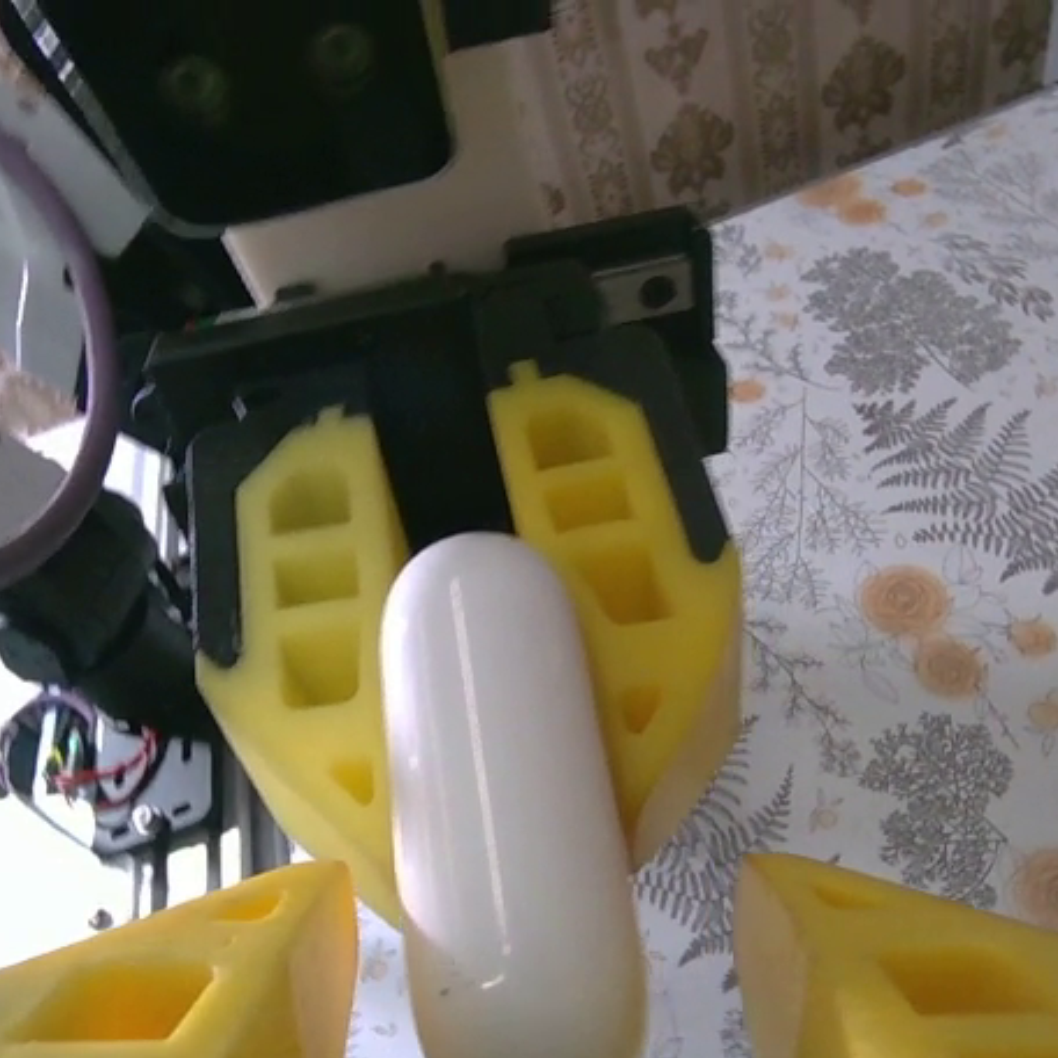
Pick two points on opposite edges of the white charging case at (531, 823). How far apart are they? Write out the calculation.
Physical size ≈ 2.2 cm
Endpoints: (393, 840), (617, 813)
Size in the image = √((617 − 393)² + (840 − 813)²) = 226 px
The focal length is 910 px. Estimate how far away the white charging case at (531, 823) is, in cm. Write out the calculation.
Depth = focal length × physical size ÷ size in the image = 910 × 2.2 ÷ 226 = 8.9 cm
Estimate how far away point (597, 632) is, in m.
0.107
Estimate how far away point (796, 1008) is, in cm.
7.4
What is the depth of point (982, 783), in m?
0.370
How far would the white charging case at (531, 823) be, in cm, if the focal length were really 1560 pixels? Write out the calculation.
Depth = focal length × physical size ÷ size in the image = 1560 × 2.2 ÷ 226 = 15.2 cm
